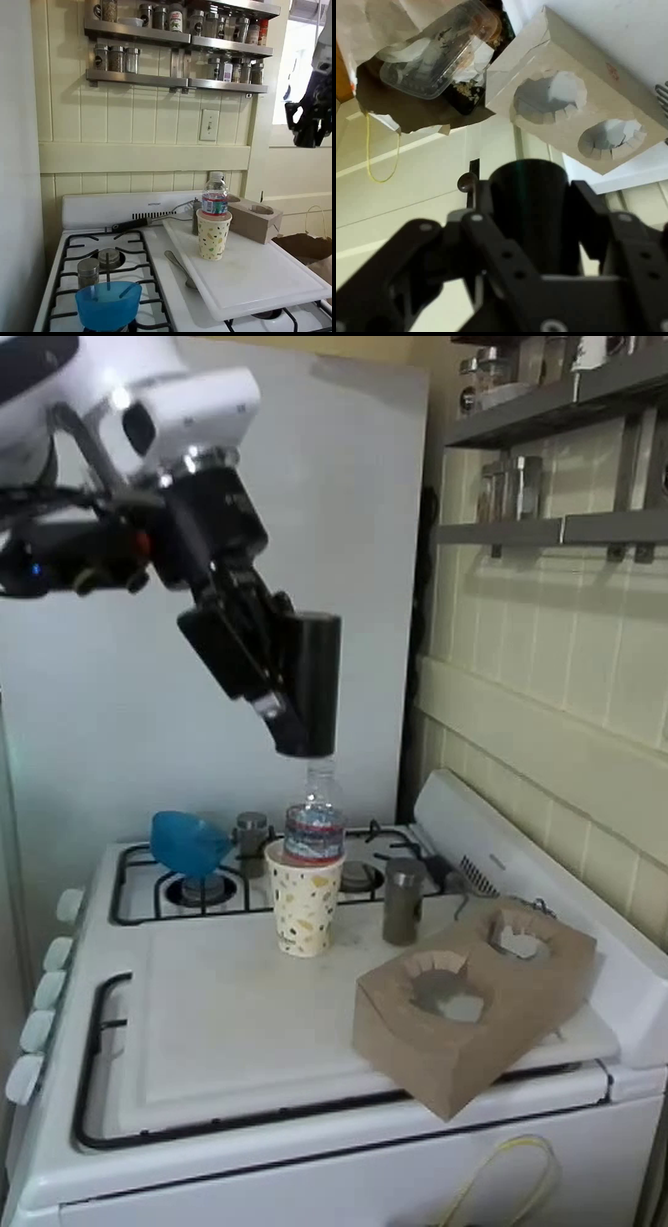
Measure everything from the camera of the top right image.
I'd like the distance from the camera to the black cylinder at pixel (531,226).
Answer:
The scene depth at the black cylinder at pixel (531,226) is 14.2 centimeters.
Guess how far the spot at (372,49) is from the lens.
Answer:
Measured from the camera, the spot at (372,49) is 49.0 centimeters away.
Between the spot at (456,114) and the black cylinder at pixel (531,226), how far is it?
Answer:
The distance from the black cylinder at pixel (531,226) to the spot at (456,114) is 58.8 centimeters.
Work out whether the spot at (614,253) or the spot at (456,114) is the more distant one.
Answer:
For the spot at (614,253) versus the spot at (456,114), the deeper object is the spot at (456,114).
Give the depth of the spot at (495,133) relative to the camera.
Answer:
The spot at (495,133) appears at a camera distance of 78.5 centimeters.
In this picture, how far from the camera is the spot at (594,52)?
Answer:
The spot at (594,52) is at a depth of 40.6 centimeters.
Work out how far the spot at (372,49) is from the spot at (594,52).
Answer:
The estimated distance from the spot at (594,52) to the spot at (372,49) is 31.4 centimeters.
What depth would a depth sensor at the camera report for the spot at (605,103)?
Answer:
Relative to the camera, the spot at (605,103) sits at a depth of 40.0 centimeters.
